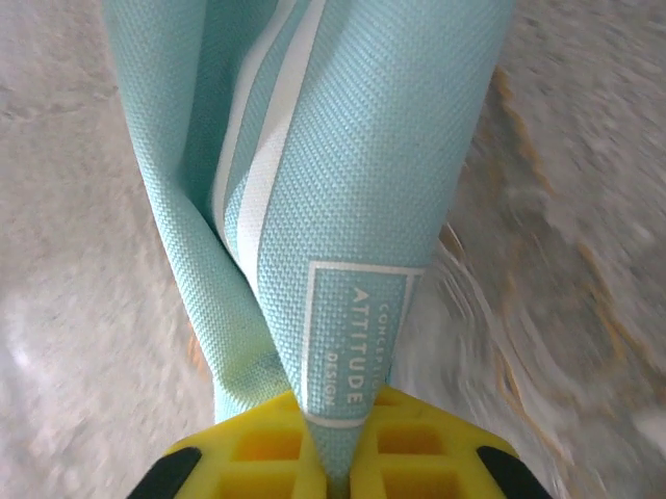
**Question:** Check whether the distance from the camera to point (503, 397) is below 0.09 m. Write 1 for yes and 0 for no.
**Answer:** 0

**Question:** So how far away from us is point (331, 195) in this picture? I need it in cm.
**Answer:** ~6.4 cm.

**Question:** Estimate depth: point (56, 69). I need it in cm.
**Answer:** ~16.8 cm.

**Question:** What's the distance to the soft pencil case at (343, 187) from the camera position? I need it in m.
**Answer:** ~0.063 m.

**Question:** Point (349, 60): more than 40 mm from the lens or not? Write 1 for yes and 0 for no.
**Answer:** 1

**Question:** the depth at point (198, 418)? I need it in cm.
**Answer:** ~16.1 cm.

